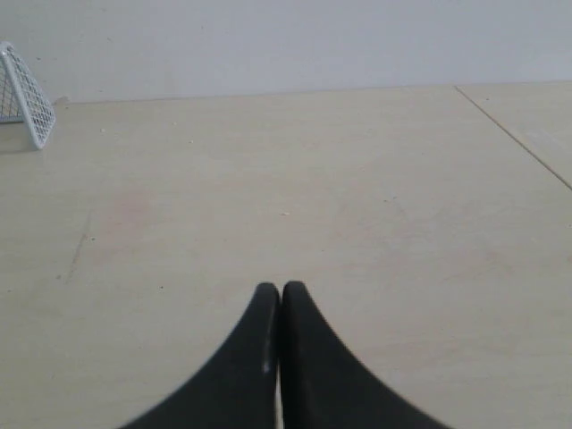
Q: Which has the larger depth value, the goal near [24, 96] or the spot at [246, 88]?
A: Depth comparison of the goal near [24, 96] and the spot at [246, 88]: the farther is the spot at [246, 88].
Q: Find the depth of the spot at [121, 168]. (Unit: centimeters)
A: In camera coordinates, the spot at [121, 168] has a depth of 50.5 centimetres.
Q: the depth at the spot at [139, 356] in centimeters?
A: The range from the camera to the spot at [139, 356] is 30.5 centimetres.
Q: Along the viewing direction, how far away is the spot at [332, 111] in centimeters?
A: The photo places the spot at [332, 111] at a depth of 62.0 centimetres.
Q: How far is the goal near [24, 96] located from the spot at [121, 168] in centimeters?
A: The segment joining the goal near [24, 96] and the spot at [121, 168] has a length of 13.4 centimetres.
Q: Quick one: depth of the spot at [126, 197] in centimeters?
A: From the viewpoint of this photo, the spot at [126, 197] is 45.8 centimetres away.
